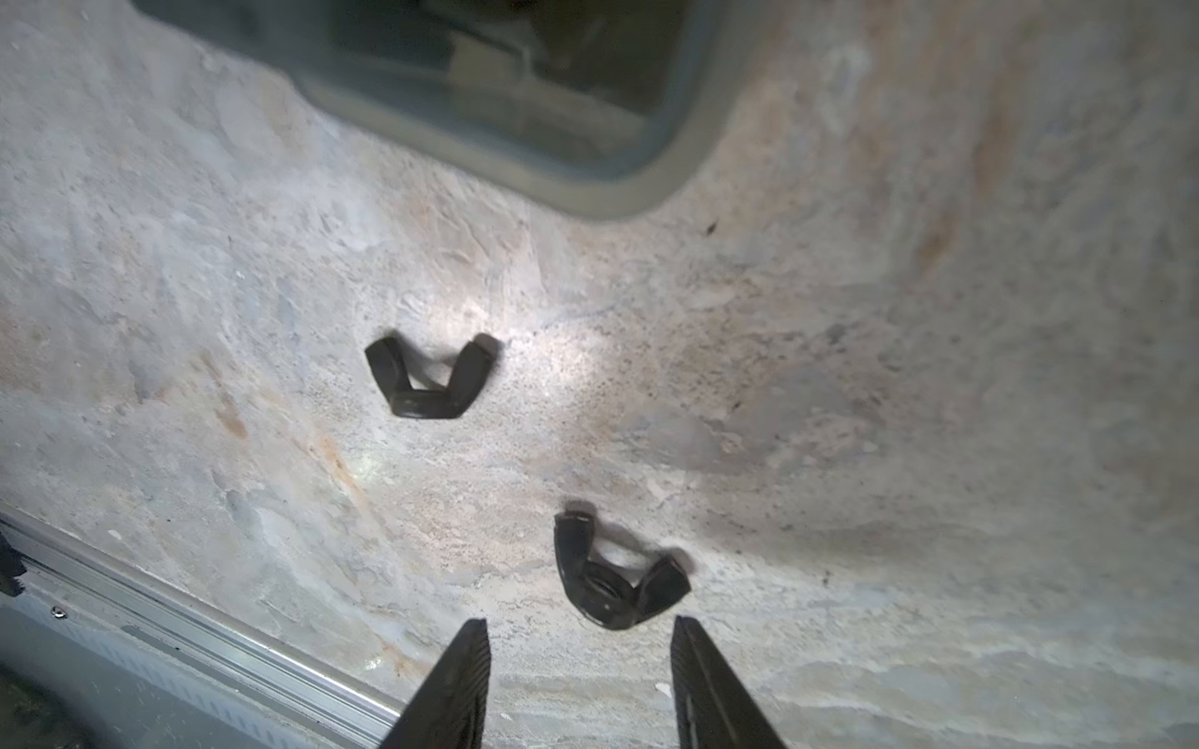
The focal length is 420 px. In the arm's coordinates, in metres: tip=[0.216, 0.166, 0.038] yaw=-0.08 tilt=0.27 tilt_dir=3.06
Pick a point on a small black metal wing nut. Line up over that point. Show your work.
Small black metal wing nut: pixel (618, 604)
Where the gripper would land: (615, 529)
Gap right in the image ~ 0.004 m
Gap up in the image ~ -0.019 m
Image right, in the arm's axes = (cos(yaw), sin(yaw)) = (cos(-0.08), sin(-0.08)) = (0.997, -0.080)
Image up, in the arm's axes = (-sin(yaw), cos(yaw)) = (0.080, 0.997)
Move = gap right * image right + gap up * image up = 0.004 * (0.997, -0.080) + (-0.019) * (0.080, 0.997) = (0.002, -0.019) m
Goal = tip + move = (0.216, 0.166) + (0.002, -0.019) = (0.218, 0.147) m
Distance to move = sqrt(0.002**2 + (-0.019)**2) = 0.019 m
Already lined up (within 0.02 m)? 0.019 < 0.02, so yes
